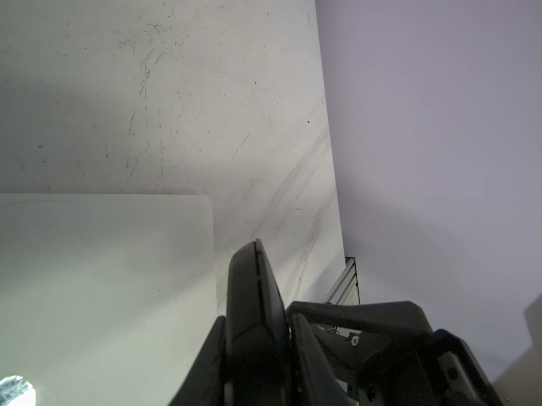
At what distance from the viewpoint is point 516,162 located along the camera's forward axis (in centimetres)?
47.7

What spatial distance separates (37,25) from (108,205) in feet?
0.387

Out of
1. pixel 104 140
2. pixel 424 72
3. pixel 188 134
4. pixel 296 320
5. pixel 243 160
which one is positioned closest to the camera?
pixel 296 320

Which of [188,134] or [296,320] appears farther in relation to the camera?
[188,134]

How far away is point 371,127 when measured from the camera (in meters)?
0.588

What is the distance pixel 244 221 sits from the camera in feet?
0.989

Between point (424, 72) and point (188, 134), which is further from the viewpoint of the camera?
point (424, 72)

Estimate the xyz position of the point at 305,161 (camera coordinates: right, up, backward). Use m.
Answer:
(0.068, 0.078, -0.461)

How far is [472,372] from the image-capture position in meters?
0.128

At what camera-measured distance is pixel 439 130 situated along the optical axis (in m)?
0.524

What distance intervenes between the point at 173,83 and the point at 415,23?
56.3 centimetres

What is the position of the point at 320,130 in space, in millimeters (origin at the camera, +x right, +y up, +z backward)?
(113, 158, -535)

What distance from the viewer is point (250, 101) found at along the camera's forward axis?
1.070 feet

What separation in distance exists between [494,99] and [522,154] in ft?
0.377

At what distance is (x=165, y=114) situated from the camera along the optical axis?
0.706 feet

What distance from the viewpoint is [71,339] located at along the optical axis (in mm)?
141

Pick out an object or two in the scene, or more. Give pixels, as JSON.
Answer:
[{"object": "black oval mouse", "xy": [253, 291]}]

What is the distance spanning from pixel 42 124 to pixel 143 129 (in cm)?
6.7
